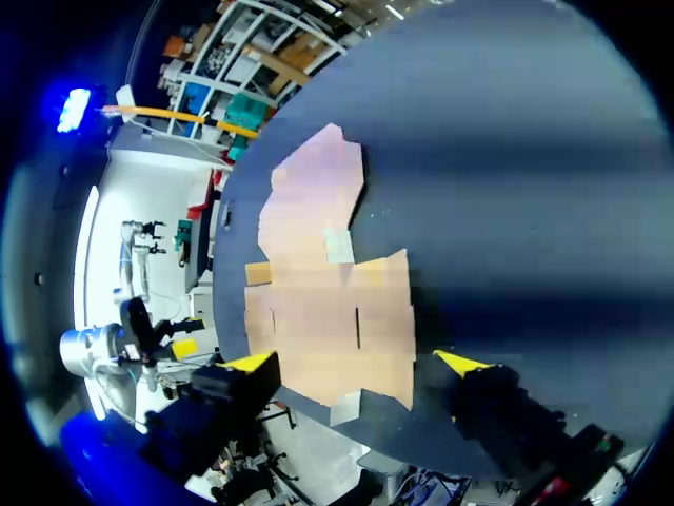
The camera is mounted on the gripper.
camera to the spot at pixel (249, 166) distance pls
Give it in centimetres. It's 54.5 cm away.
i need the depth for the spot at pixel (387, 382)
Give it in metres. It's about 0.201 m away.
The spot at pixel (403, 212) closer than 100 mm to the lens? No
